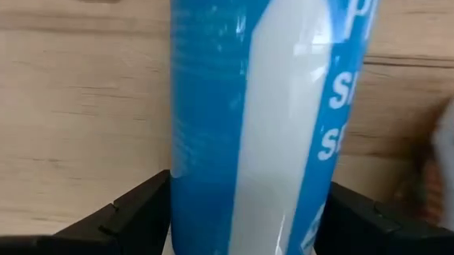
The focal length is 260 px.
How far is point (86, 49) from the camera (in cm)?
8.5
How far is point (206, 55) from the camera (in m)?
0.060
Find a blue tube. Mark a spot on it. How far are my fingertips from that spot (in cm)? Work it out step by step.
Where the fingertips would meet: at (240, 181), depth ≈ 10.9 cm
Blue tube: at (250, 110), depth ≈ 6.1 cm
Forward = object depth - fingertip depth = 6.1 - 10.9 = -4.8 cm
Right of the fingertips ≈ -0.2 cm
Down from the fingertips ≈ -2.5 cm
Total distance = √(forward² + right² + down²) = √((-4.8)² + (-0.2)² + (-2.5)²) = 5.4 cm
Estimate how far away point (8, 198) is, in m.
0.106
